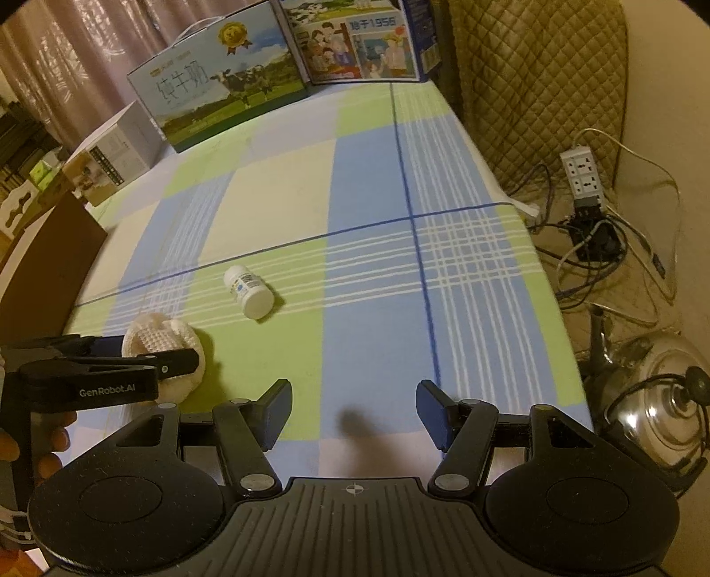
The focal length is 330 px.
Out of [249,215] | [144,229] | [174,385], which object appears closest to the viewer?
[174,385]

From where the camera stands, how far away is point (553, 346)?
0.189 m

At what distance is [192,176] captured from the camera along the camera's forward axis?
0.452 meters

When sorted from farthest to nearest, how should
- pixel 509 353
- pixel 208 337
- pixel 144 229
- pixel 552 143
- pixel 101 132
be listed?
pixel 552 143 > pixel 101 132 > pixel 144 229 > pixel 208 337 > pixel 509 353

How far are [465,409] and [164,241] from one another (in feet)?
1.359

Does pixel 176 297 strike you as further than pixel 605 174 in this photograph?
No

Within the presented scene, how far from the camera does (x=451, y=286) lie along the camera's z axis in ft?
0.770

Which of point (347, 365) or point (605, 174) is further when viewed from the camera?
point (605, 174)

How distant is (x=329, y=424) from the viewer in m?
0.204

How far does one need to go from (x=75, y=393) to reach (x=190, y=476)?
0.136 metres

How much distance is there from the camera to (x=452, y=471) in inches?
2.37

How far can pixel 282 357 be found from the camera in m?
0.241

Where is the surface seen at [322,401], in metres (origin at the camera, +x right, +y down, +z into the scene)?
(-0.021, 0.065, 0.214)

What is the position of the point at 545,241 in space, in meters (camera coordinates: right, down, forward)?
(0.400, -0.132, 0.600)

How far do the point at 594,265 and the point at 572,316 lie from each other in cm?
12.8

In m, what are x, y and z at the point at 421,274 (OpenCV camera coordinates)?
(0.052, -0.023, 0.247)

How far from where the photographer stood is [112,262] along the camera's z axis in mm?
400

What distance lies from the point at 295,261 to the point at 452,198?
15.3 centimetres

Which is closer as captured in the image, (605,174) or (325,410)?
(325,410)

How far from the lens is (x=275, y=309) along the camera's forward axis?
266 millimetres

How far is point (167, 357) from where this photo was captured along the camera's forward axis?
198 millimetres

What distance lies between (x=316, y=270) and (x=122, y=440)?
226 millimetres

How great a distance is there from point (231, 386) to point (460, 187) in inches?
10.39
